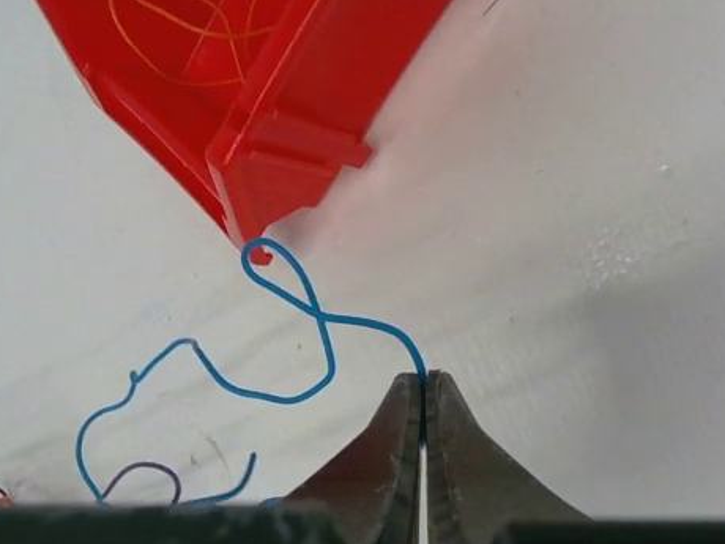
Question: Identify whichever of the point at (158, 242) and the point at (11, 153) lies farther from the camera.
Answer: the point at (11, 153)

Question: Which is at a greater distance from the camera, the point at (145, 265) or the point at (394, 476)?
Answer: the point at (145, 265)

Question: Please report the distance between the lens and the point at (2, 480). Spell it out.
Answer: forty-one centimetres

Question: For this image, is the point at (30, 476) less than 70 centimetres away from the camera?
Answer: yes

